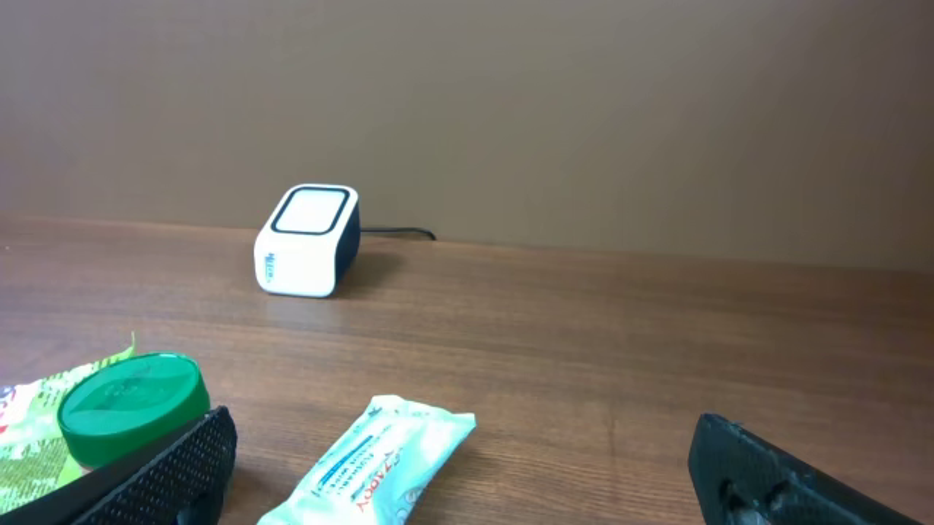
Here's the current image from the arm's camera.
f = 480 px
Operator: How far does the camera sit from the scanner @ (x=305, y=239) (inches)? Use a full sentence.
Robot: Seen from the camera, the scanner @ (x=305, y=239) lies at a depth of 19.3 inches.
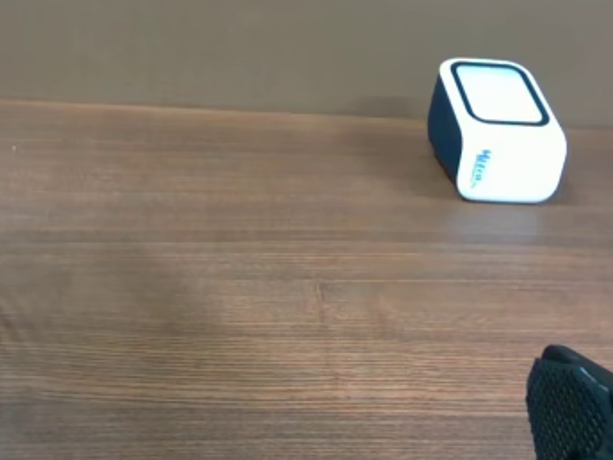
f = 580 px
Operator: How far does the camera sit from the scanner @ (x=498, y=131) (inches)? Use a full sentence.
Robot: Seen from the camera, the scanner @ (x=498, y=131) lies at a depth of 18.5 inches.
